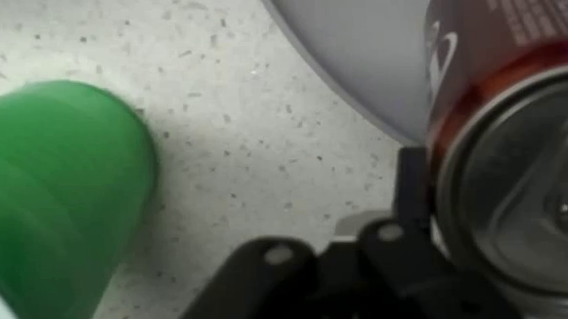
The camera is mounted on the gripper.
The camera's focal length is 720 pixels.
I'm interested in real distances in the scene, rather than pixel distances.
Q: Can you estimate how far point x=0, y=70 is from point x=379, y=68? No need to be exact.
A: About 13cm, straight-line.
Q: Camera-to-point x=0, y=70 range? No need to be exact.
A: Around 26cm.
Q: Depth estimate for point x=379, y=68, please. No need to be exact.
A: Roughly 24cm from the viewpoint.
